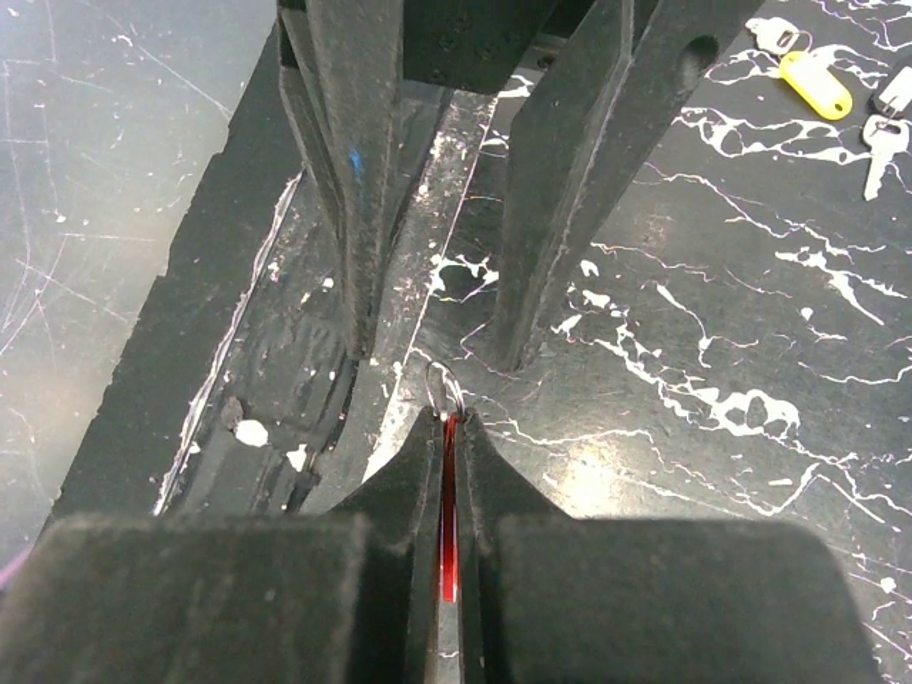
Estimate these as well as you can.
If only the left half of the picture were kept, would the silver key near (885,136) be cropped out? yes
Suppose the left side of the image were blacked out. Would the silver key near (885,136) be hidden? no
